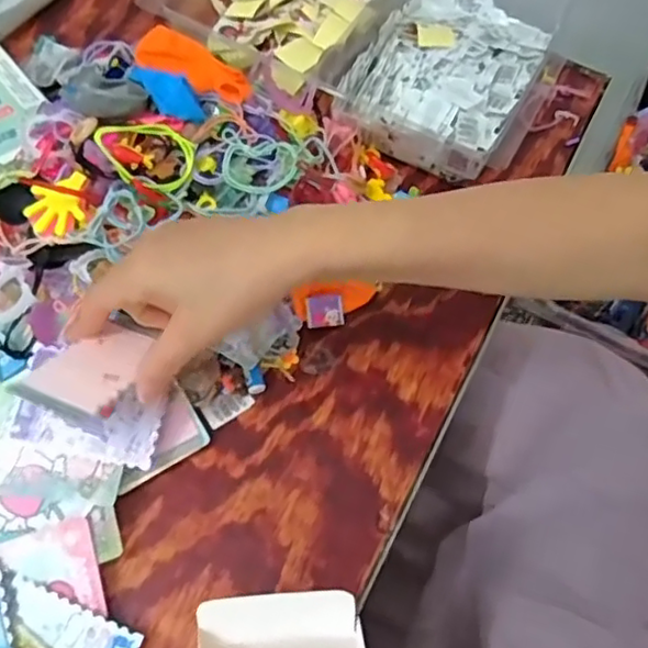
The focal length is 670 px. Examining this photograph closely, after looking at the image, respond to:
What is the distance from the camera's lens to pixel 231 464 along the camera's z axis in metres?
0.435

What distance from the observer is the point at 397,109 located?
0.530 m

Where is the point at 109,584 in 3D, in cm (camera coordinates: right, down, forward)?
(-12.3, 15.0, 40.1)

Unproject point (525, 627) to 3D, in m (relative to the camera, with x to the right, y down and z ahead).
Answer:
(0.122, 0.183, 0.408)

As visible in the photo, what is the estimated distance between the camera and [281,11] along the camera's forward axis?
591mm

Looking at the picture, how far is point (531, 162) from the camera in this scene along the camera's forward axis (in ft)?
1.792

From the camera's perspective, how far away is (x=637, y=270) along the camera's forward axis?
35.5cm

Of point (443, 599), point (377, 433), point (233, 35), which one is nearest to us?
point (377, 433)

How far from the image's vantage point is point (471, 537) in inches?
20.17

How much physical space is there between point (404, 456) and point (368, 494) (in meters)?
0.034

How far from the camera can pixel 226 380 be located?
45.5cm

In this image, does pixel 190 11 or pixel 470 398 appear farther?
pixel 190 11

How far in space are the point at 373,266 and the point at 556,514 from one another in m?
0.214

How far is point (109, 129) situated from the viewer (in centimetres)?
46.0

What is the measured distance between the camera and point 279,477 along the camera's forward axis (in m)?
0.428

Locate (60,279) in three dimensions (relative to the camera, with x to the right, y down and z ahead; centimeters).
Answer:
(-18.0, -3.1, 46.9)

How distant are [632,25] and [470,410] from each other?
0.967 meters

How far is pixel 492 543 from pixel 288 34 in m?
0.454

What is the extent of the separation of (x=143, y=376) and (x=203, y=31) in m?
0.289

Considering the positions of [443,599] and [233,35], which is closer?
[443,599]

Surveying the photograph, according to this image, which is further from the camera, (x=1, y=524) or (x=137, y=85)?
(x=137, y=85)

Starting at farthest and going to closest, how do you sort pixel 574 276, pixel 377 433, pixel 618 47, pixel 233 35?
pixel 618 47 → pixel 233 35 → pixel 377 433 → pixel 574 276

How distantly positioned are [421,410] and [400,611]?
0.593ft
